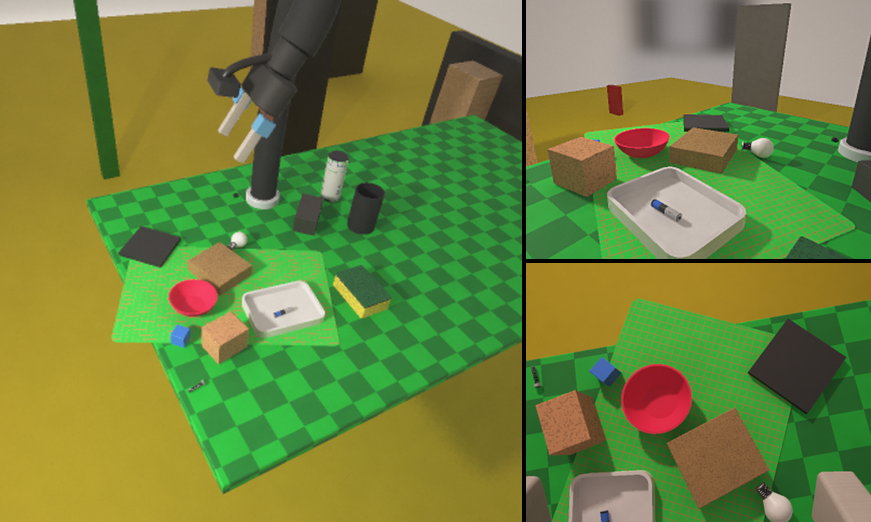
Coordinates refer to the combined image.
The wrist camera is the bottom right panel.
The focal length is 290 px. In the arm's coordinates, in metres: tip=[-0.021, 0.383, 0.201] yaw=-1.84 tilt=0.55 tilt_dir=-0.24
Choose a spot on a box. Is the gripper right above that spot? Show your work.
Box: at (717, 457)
Going straight down, the gripper lands at: (706, 462)
Error right in the image ≈ 0.015 m
Error up in the image ≈ 0.006 m
Image right, in the arm's axes = (cos(yaw), sin(yaw)) = (cos(-1.84), sin(-1.84)) = (-0.266, -0.964)
Image up, in the arm's axes = (-sin(yaw), cos(yaw)) = (0.964, -0.266)
Move = error right * image right + error up * image up = 0.015 * (-0.266, -0.964) + 0.006 * (0.964, -0.266) = (0.002, -0.016) m
Goal = tip + move = (-0.021, 0.383) + (0.002, -0.016) = (-0.019, 0.367) m
Distance to move = sqrt(0.002^2 + (-0.016)^2) = 0.016 m
Lined up (within 0.02 m)? 0.016 < 0.02, so yes
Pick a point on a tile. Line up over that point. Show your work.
Tile: at (797, 366)
Going straight down, the gripper lands at: (706, 462)
Error right in the image ≈ 0.135 m
Error up in the image ≈ 0.138 m
Image right, in the arm's axes = (cos(yaw), sin(yaw)) = (cos(-1.84), sin(-1.84)) = (-0.266, -0.964)
Image up, in the arm's axes = (-sin(yaw), cos(yaw)) = (0.964, -0.266)
Move = error right * image right + error up * image up = 0.135 * (-0.266, -0.964) + 0.138 * (0.964, -0.266) = (0.097, -0.167) m
Goal = tip + move = (-0.021, 0.383) + (0.097, -0.167) = (0.076, 0.216) m
Distance to move = sqrt(0.097^2 + (-0.167)^2) = 0.193 m
Lined up before moving (within 0.02 m)? 0.193 >= 0.02, so no
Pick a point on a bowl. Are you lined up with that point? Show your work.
Bowl: at (656, 399)
Going straight down, the gripper lands at: (706, 462)
Error right in the image ≈ -0.075 m
Error up in the image ≈ 0.091 m
Image right, in the arm's axes = (cos(yaw), sin(yaw)) = (cos(-1.84), sin(-1.84)) = (-0.266, -0.964)
Image up, in the arm's axes = (-sin(yaw), cos(yaw)) = (0.964, -0.266)
Move = error right * image right + error up * image up = -0.075 * (-0.266, -0.964) + 0.091 * (0.964, -0.266) = (0.108, 0.048) m
Goal = tip + move = (-0.021, 0.383) + (0.108, 0.048) = (0.087, 0.431) m
Distance to move = sqrt(0.108^2 + 0.048^2) = 0.118 m
Lined up (within 0.02 m)? 0.118 >= 0.02, so no
